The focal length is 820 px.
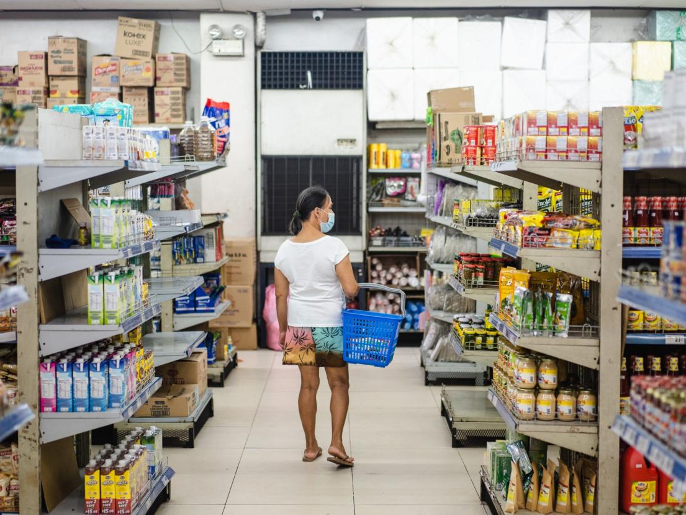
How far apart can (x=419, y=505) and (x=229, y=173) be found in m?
5.57

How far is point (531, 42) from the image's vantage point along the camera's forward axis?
8.77m

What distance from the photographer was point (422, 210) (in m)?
9.23

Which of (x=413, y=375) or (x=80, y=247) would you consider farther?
(x=413, y=375)

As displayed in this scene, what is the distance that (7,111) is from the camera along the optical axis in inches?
96.9

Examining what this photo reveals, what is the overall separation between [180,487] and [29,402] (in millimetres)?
1163

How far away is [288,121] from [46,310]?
5.43m

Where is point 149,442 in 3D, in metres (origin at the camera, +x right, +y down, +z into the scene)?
(-0.99, 0.95, 4.21)

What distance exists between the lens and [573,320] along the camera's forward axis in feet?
13.0

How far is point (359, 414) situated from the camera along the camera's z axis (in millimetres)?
6096

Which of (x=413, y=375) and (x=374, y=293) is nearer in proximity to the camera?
(x=413, y=375)

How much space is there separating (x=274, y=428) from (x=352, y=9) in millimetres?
5297

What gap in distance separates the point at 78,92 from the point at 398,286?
4.10 m

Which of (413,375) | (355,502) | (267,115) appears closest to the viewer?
(355,502)

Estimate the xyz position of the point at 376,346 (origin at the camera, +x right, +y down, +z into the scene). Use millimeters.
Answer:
(186, 497, 4557)

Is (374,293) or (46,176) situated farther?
(374,293)

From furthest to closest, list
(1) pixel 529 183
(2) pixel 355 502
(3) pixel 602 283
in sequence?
(1) pixel 529 183
(2) pixel 355 502
(3) pixel 602 283

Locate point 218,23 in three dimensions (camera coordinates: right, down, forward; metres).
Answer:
(-1.36, -2.55, 8.93)

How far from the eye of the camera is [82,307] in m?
4.35

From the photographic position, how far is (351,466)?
485 centimetres

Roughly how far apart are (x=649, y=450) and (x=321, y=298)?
103 inches

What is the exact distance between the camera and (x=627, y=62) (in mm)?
8755

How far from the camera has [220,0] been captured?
333 inches
